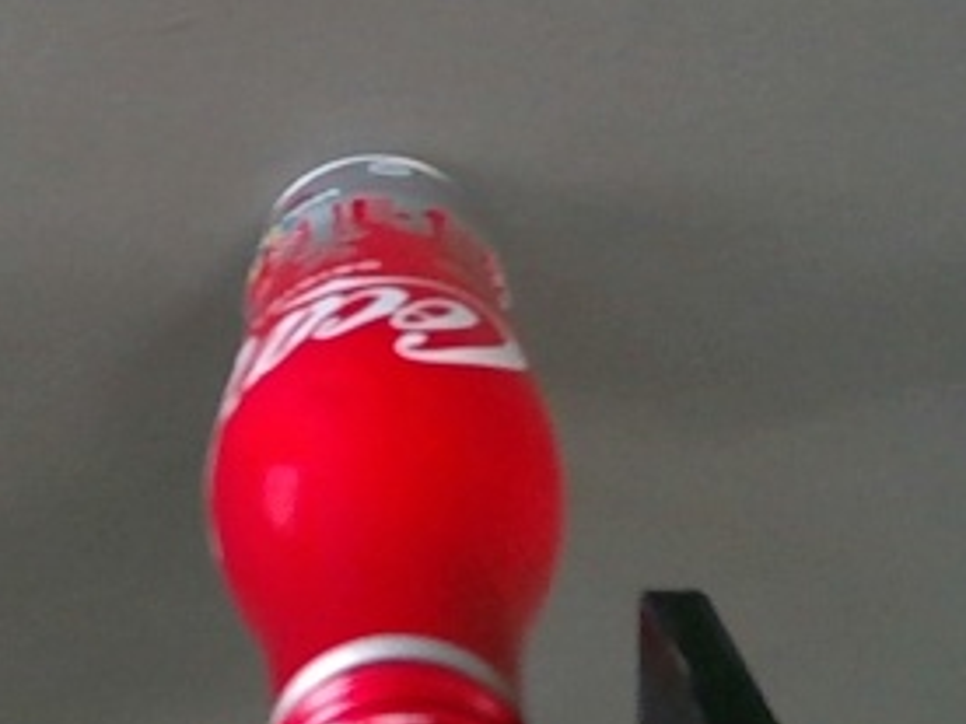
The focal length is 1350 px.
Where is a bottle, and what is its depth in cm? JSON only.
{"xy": [383, 459], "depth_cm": 15.9}
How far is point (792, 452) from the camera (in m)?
0.314
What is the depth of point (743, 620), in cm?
32.4
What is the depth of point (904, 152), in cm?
29.9
